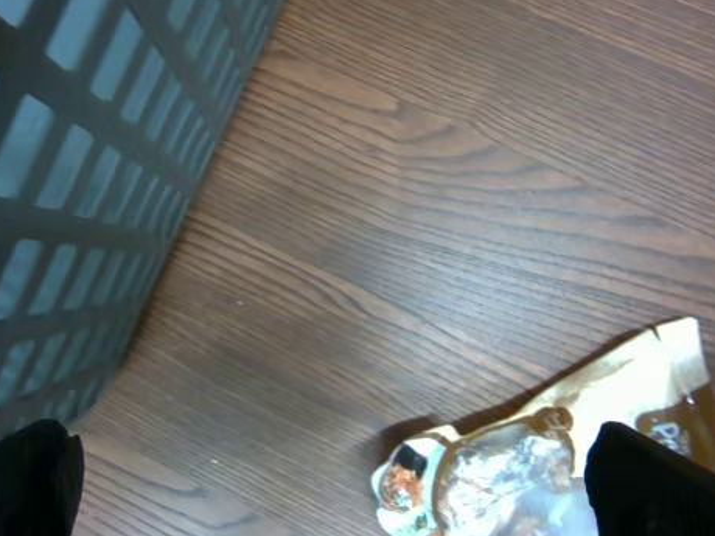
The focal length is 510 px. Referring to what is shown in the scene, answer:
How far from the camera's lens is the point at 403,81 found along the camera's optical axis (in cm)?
33.7

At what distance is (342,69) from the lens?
336mm

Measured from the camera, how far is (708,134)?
34.0 cm

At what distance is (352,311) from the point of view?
1.079 ft

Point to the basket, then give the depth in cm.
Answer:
[2, 177], 11.7 cm

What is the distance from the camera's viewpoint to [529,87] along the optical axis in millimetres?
339

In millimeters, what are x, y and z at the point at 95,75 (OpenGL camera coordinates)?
(-74, 54, -137)

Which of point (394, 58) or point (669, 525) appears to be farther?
point (394, 58)

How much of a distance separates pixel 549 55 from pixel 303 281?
8.59 inches

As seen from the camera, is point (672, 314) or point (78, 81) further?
point (672, 314)

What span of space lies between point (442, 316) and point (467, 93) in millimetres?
146

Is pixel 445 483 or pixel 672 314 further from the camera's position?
pixel 672 314

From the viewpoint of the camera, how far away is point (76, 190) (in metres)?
0.155

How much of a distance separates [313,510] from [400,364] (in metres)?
0.110

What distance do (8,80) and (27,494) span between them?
8.7cm

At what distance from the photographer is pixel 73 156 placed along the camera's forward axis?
14.4 cm

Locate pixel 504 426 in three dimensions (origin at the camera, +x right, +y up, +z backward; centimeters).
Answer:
(9.1, -9.9, -32.2)

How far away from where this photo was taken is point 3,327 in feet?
0.486
